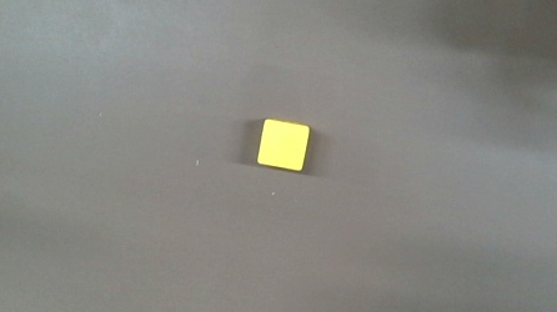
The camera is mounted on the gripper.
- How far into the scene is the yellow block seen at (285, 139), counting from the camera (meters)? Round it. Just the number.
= 0.53
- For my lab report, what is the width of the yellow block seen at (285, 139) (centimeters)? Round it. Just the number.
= 5
